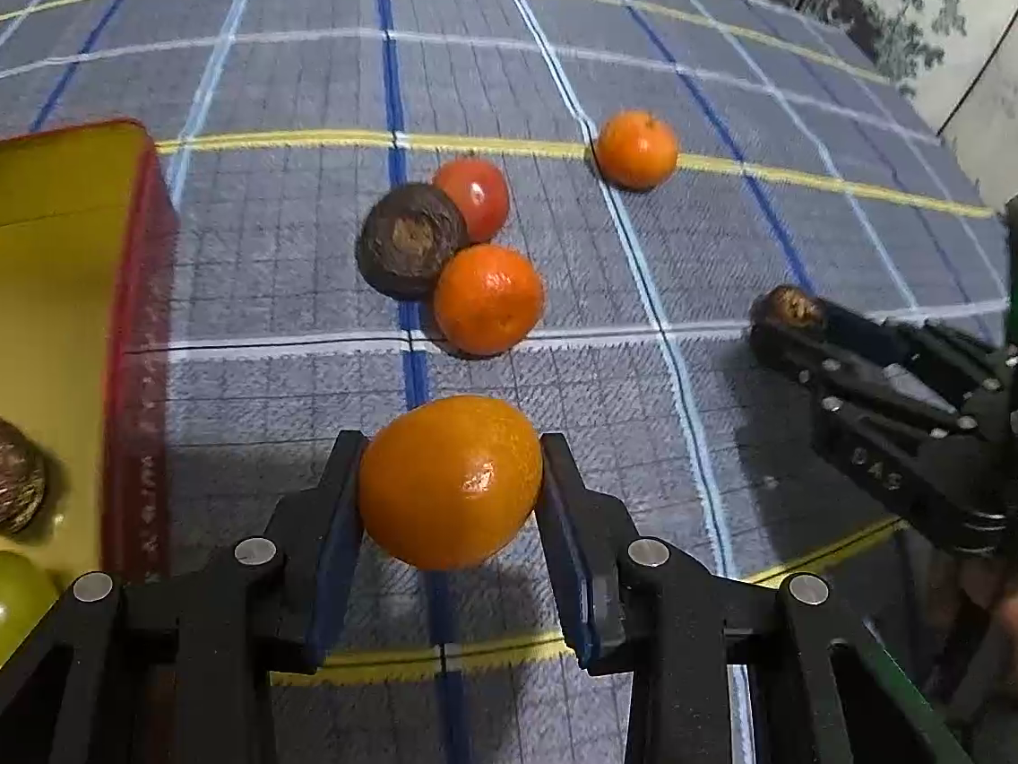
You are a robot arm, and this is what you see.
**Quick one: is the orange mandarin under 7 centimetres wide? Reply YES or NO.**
YES.

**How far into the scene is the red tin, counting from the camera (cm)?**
Around 15.4 centimetres.

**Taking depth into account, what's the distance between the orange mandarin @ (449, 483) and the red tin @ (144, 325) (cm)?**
Roughly 11.6 centimetres in a straight line.

